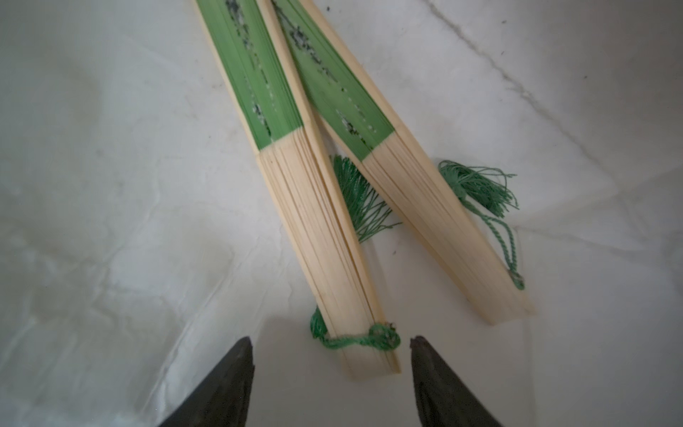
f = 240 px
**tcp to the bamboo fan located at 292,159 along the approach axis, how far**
Around 3.3 centimeters

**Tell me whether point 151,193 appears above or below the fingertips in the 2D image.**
Above

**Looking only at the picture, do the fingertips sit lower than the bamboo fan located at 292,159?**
Yes

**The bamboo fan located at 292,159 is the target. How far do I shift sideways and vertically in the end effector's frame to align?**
Left 1.7 centimeters; up 6.3 centimeters

